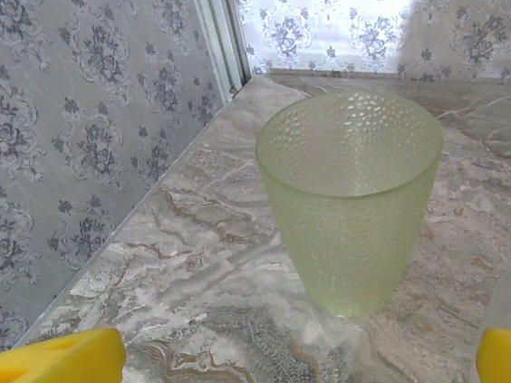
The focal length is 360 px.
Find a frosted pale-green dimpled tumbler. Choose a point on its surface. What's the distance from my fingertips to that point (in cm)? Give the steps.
Where the fingertips would meet: pixel (299, 349), depth: about 9.3 cm
Frosted pale-green dimpled tumbler: pixel (349, 206), depth: about 12.9 cm
Forward = object depth - fingertip depth = 12.9 - 9.3 = 3.6 cm
Right of the fingertips: about 1.9 cm
Down from the fingertips: about -3.8 cm
Distance = sqrt(forward^2 + right^2 + down^2) = sqrt(3.6^2 + 1.9^2 + (-3.8)^2) = 5.6 cm
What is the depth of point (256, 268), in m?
0.252
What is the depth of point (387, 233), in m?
0.144
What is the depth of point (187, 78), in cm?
43.4
